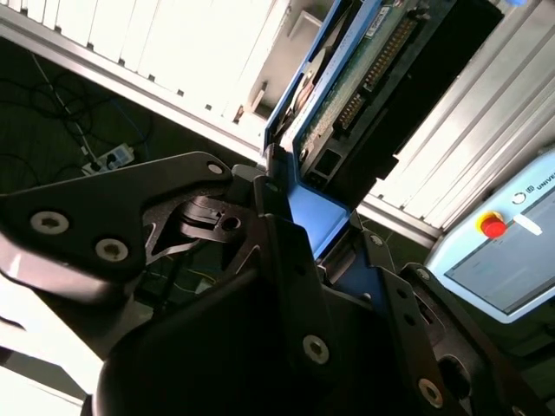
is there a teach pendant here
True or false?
True
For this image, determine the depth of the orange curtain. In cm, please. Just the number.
Not in the image
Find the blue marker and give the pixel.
Not found
